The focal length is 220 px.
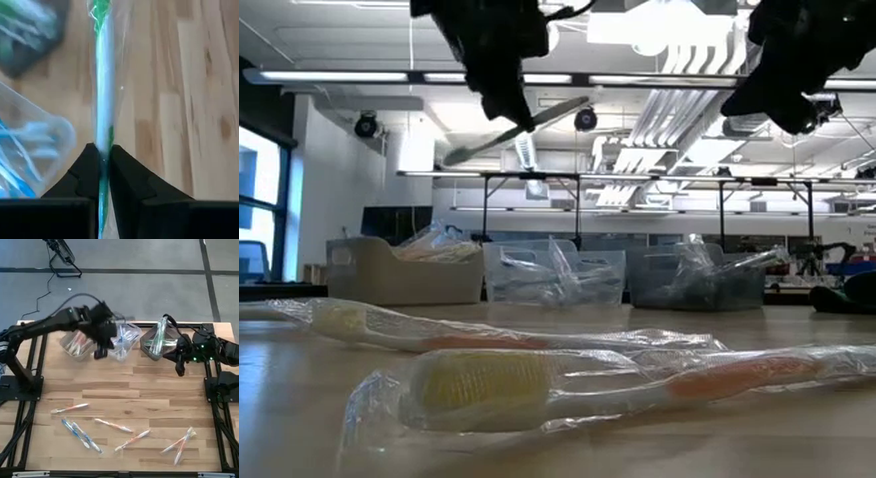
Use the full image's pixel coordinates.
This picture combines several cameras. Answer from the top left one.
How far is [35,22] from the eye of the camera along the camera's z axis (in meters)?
0.300

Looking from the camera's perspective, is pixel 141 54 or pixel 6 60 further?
pixel 141 54

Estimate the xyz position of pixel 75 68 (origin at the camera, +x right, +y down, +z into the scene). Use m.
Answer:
(-0.072, -0.083, 0.344)

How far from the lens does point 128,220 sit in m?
0.069

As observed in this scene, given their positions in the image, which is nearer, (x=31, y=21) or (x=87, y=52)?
(x=31, y=21)

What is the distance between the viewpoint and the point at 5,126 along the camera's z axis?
0.272m

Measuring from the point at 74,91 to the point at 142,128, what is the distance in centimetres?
12.2

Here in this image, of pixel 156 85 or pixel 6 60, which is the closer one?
pixel 6 60

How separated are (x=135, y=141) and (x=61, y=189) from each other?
11.02 inches

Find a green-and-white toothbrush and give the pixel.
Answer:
(101, 79)

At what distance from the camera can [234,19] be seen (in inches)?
17.57

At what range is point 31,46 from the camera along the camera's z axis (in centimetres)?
31.2

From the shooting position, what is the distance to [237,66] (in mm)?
420

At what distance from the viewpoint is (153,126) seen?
0.352m

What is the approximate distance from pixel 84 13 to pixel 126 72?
0.131 m

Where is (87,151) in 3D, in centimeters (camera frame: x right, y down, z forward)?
(-1.4, 1.4, 9.4)

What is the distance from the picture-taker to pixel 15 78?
31.4cm

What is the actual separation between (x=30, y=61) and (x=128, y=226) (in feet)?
1.010
